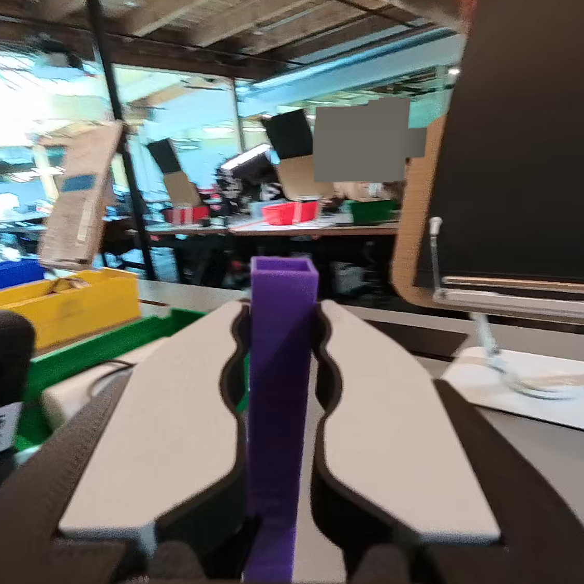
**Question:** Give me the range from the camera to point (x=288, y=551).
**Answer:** Around 5.9 inches.

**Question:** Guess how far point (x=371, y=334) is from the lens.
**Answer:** Around 4.4 inches.

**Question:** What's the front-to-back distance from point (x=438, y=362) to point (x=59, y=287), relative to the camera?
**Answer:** Around 15.1 inches.

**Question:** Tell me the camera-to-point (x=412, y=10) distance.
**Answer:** Around 190.3 inches.

